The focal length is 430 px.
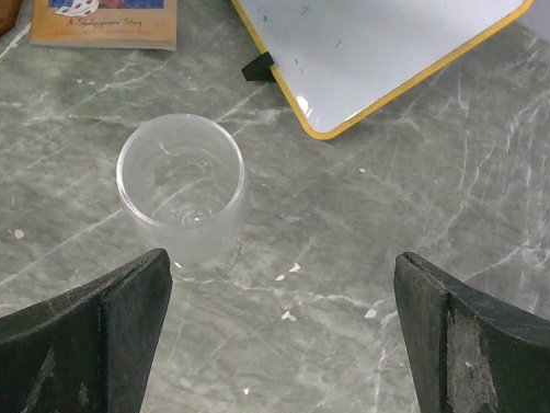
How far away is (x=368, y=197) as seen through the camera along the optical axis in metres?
0.403

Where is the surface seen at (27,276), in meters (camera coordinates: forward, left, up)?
(0.349, 0.195, -0.055)

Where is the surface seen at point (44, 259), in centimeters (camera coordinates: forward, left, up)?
(35.4, 18.5, -4.2)

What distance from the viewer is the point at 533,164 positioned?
435 millimetres

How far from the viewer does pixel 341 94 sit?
374 millimetres

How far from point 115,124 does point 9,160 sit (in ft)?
0.297

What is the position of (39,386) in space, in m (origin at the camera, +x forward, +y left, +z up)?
(0.074, 0.039, -0.030)

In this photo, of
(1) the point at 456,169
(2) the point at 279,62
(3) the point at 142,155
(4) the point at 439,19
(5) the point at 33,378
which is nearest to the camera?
(5) the point at 33,378

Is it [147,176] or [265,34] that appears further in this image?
[265,34]

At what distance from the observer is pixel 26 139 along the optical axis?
37.9cm

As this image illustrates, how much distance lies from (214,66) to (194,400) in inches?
11.75

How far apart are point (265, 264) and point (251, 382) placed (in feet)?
0.316

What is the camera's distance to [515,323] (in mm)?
82

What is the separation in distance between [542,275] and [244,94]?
1.110 feet

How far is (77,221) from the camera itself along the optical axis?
0.365 metres

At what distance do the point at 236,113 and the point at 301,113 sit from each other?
0.211ft

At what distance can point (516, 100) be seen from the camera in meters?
0.455

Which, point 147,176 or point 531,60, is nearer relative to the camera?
point 147,176

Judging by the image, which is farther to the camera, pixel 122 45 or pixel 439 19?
pixel 122 45

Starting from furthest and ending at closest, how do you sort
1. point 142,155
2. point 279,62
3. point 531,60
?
point 531,60 > point 279,62 > point 142,155

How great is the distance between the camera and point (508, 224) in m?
0.413

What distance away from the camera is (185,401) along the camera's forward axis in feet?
1.108

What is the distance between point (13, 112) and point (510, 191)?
0.472 m
